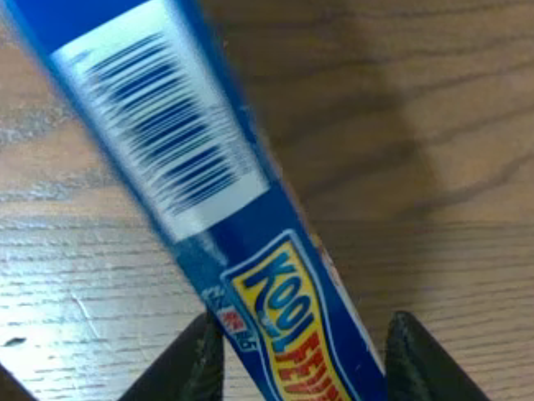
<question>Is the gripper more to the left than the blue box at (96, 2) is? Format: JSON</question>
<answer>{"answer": false}</answer>
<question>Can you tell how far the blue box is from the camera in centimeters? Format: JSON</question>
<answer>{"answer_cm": 7.4}</answer>
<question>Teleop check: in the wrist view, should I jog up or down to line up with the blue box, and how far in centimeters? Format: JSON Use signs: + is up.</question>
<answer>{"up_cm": 6.0}</answer>
